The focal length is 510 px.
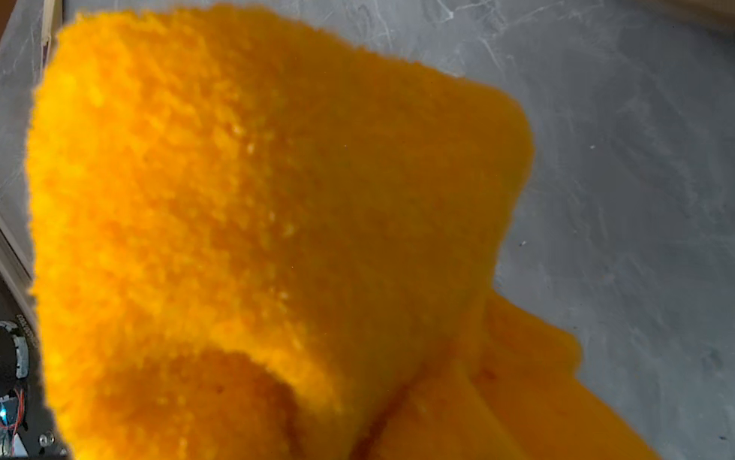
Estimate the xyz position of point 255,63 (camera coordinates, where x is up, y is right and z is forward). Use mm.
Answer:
(18, -13, 58)

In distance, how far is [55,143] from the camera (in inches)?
2.11

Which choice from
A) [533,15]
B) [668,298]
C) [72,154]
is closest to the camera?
[72,154]

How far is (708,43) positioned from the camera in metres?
0.27

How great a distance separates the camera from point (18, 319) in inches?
16.65

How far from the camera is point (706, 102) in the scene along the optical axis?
0.27 metres

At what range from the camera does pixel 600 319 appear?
0.895 ft

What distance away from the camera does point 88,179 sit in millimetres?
54

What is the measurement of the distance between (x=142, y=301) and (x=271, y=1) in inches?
13.35

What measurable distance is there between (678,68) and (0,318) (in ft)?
1.78

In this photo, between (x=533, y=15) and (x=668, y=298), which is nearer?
(x=668, y=298)

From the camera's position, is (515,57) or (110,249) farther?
(515,57)

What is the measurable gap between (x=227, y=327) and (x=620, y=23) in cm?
27.6

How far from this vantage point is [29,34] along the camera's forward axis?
0.46 metres

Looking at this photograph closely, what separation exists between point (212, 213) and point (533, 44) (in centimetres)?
27.0

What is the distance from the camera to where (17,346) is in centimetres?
40.5

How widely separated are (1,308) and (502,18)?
483 mm

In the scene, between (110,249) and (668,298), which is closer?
(110,249)

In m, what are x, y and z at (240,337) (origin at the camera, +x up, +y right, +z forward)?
(-0.013, -0.017, 0.064)

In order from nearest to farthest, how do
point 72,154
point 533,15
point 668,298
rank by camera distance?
point 72,154, point 668,298, point 533,15

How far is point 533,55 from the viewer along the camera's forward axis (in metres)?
0.29

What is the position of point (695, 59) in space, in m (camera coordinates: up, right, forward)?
(0.071, 0.140, 0.269)
